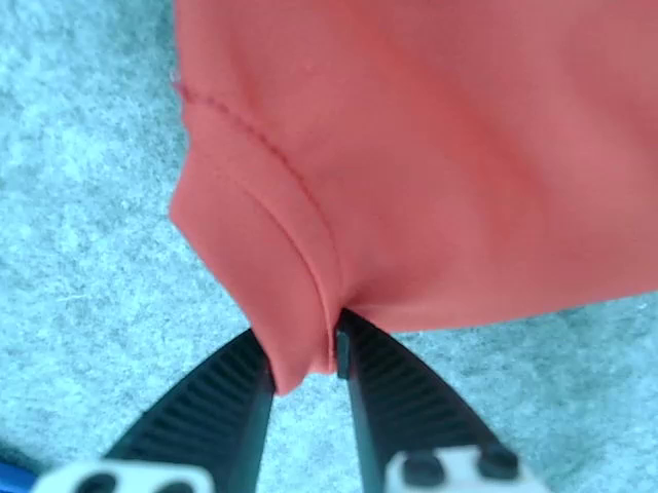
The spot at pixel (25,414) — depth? 16.7 cm or so.
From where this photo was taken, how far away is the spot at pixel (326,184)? That's 12.5 cm.
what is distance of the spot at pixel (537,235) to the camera I'd estimate 14.0 cm.
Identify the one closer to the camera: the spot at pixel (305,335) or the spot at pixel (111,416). The spot at pixel (305,335), by the look of it.
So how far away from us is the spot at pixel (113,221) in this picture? The camera is 13.2 cm from the spot at pixel (113,221).
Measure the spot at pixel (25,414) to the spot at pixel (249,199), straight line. 12.5 cm or so.
